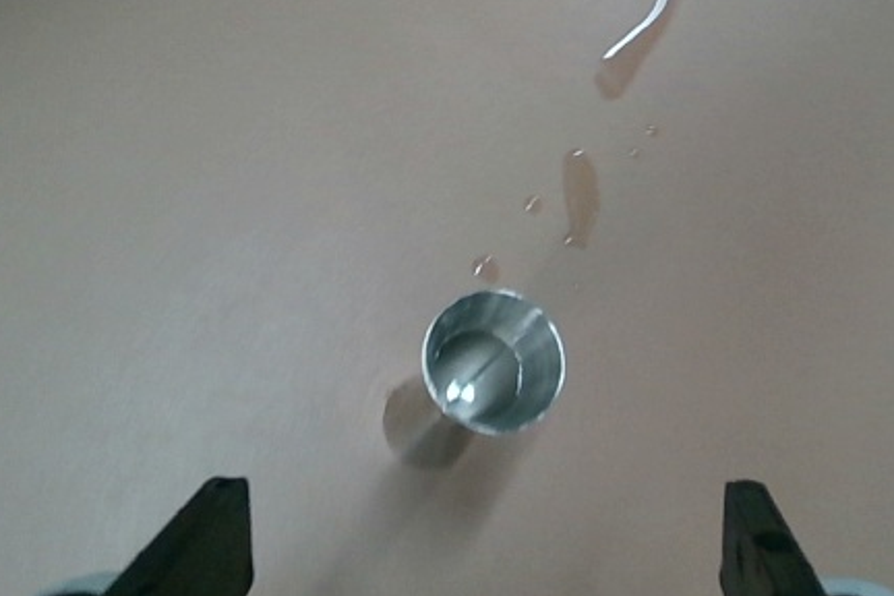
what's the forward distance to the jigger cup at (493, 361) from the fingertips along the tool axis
Approximately 11.4 cm.

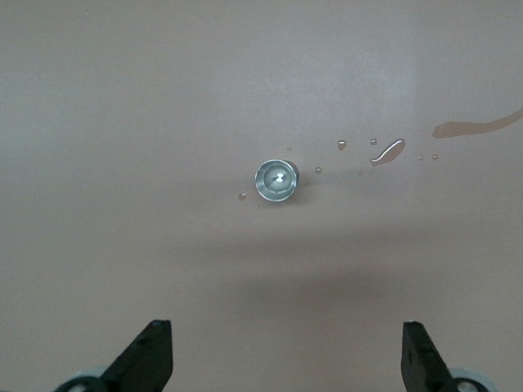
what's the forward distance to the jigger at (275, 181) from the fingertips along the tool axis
Approximately 39.0 cm.

